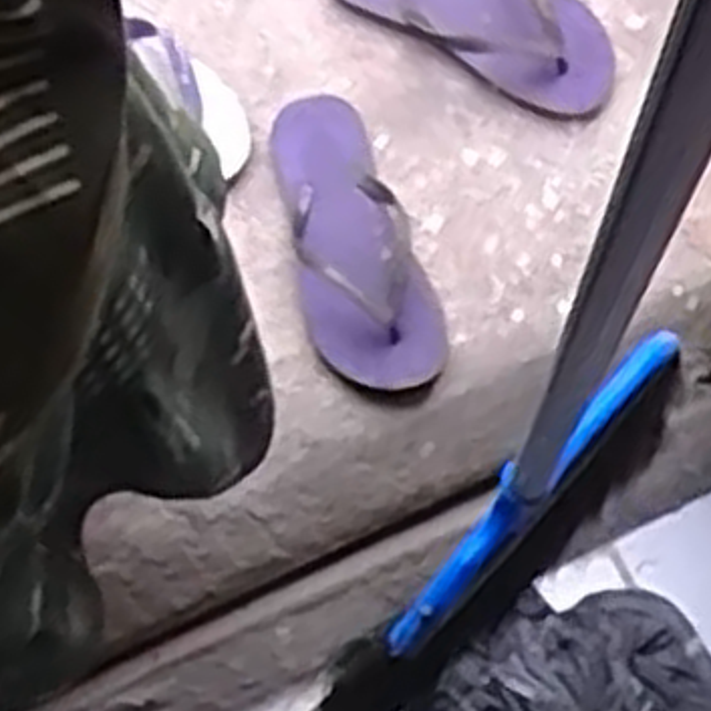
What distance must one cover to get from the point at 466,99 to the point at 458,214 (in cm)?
10.1

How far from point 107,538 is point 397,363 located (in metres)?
0.268

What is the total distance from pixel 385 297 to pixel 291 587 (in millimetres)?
262

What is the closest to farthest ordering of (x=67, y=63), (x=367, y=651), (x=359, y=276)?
(x=67, y=63)
(x=367, y=651)
(x=359, y=276)

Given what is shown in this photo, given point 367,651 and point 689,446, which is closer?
point 367,651

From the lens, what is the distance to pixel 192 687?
128.1 cm

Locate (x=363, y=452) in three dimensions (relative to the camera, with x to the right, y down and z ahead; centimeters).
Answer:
(0.7, 7.9, 123.7)

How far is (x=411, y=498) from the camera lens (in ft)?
4.164

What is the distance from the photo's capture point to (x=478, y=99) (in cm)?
129.0

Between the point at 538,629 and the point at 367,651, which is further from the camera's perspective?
the point at 538,629

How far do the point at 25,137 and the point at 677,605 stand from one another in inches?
43.93

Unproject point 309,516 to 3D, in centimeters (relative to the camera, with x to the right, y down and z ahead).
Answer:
(-3.8, 13.2, 124.4)

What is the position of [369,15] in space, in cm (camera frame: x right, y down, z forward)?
(1.2, -29.1, 130.0)

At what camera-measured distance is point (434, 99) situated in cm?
129.0

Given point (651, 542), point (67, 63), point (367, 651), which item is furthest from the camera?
point (651, 542)

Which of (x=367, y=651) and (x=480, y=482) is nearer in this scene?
(x=367, y=651)

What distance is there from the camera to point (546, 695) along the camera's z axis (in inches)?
50.61

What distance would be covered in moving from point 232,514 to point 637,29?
1.755ft

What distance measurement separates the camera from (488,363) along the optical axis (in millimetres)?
1239

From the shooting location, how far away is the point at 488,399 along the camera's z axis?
124.1cm

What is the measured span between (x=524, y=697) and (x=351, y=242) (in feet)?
1.357

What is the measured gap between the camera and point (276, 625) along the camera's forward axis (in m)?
1.288

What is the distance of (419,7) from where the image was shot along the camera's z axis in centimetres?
127.9
